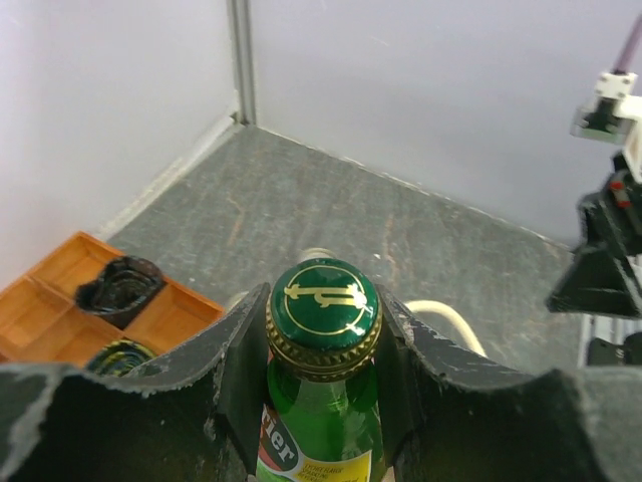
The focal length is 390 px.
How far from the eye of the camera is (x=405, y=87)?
67.7 cm

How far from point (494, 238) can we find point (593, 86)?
10.49 inches

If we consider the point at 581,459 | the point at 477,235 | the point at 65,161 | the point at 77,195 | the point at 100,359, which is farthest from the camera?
the point at 477,235

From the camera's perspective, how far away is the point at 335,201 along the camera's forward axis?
0.709 meters

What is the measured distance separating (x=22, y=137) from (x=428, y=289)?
0.571 meters

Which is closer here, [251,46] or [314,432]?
[314,432]

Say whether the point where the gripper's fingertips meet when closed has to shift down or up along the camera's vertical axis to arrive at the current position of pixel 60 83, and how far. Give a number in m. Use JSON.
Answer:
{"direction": "up", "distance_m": 0.211}

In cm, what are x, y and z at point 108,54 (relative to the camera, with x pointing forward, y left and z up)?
(52.0, 29.3, 24.9)

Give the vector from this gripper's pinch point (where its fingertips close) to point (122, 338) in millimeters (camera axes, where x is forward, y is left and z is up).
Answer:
(310, 239, -97)

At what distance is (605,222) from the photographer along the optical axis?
283 mm

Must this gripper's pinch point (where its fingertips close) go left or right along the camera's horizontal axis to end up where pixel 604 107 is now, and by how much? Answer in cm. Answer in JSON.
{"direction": "right", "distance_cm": 21.2}

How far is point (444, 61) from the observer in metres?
0.619

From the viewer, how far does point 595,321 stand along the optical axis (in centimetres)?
58.8

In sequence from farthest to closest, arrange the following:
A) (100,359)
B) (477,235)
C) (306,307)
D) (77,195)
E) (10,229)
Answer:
(477,235)
(77,195)
(10,229)
(100,359)
(306,307)

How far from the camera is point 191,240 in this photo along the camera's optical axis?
62.6 cm

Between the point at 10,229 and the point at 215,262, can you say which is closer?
the point at 10,229

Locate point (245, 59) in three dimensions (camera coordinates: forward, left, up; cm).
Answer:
(76.7, 16.1, 35.5)

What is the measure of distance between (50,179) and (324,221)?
0.398 metres

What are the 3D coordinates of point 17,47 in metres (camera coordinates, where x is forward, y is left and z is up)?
(0.421, 0.336, 0.209)

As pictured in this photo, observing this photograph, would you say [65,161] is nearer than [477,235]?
Yes

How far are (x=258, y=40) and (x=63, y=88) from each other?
381mm

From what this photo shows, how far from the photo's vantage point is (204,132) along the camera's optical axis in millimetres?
770

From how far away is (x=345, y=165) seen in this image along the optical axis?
2.548 feet

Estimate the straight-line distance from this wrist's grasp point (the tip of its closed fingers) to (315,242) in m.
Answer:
0.496

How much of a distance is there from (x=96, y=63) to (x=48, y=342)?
360 millimetres

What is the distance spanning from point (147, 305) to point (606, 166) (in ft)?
2.333

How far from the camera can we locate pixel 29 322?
510mm
